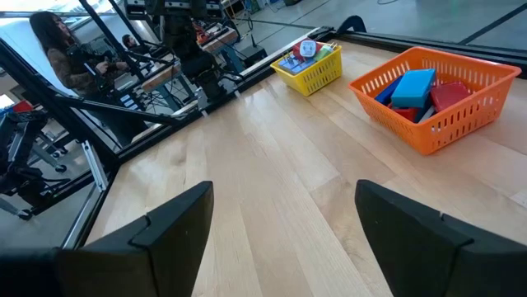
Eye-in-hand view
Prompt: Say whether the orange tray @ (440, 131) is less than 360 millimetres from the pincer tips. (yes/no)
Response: Yes.

